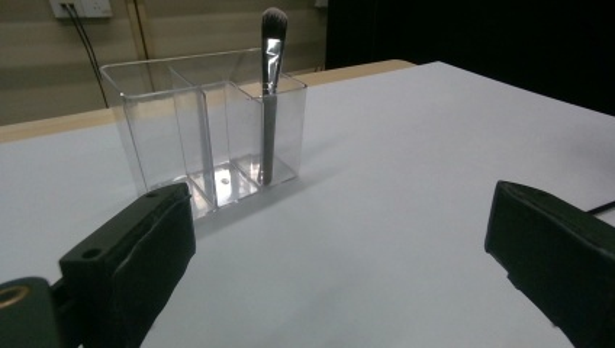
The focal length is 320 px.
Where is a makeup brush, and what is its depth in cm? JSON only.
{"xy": [274, 18], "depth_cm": 24.9}
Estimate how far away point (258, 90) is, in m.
0.276
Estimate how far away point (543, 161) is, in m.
0.350
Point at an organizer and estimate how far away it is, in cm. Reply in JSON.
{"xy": [186, 100], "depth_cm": 18.4}
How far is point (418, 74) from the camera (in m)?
0.578
